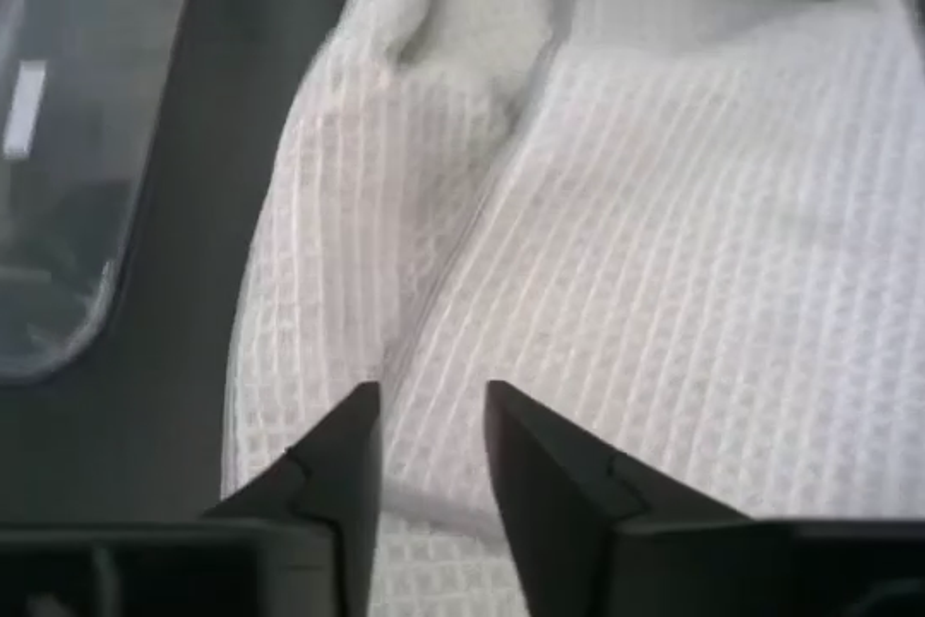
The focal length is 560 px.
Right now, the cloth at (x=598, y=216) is 11 centimeters from the gripper tips.
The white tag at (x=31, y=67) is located 23 centimeters from the end effector's fingertips.
